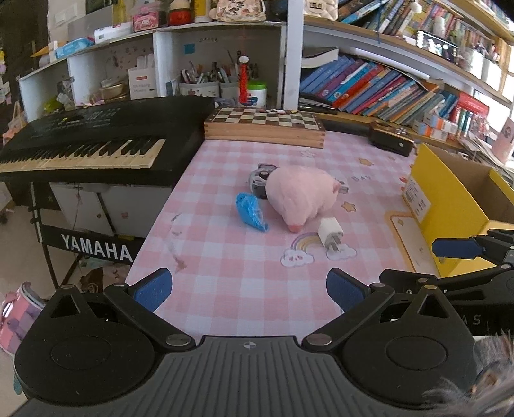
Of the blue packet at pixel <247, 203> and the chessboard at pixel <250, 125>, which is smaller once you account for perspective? blue packet
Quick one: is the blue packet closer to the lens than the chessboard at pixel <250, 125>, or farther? closer
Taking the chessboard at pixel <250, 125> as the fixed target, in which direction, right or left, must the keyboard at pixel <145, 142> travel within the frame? right
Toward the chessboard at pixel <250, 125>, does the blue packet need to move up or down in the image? up
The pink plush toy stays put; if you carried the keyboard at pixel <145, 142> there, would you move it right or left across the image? right
